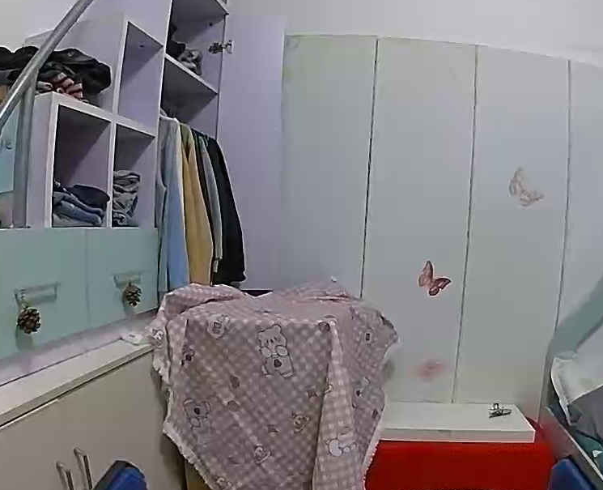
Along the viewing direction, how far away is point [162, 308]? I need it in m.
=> 1.283 m
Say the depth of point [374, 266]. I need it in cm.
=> 191.3 cm
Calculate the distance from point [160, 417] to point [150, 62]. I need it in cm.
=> 104.1 cm
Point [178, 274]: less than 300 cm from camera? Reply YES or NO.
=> YES
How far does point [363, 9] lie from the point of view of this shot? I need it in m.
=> 1.909 m
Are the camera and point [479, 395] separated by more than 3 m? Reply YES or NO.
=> NO
